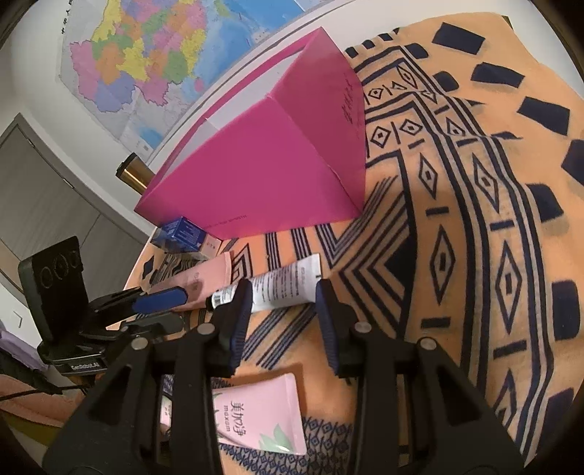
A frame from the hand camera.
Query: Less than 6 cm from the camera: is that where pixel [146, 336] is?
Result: No.
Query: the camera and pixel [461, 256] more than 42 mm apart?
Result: Yes.
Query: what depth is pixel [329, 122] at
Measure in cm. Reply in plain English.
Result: Seen from the camera, pixel [329, 122] lies at a depth of 13.8 cm.
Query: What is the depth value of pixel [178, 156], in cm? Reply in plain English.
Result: In this image, the depth of pixel [178, 156] is roughly 34.9 cm.
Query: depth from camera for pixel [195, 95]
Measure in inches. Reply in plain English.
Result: The z-distance from the camera to pixel [195, 95] is 16.4 in.
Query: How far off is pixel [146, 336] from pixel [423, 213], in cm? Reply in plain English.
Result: The straight-line distance between pixel [423, 213] and pixel [146, 336] is 21.3 cm.
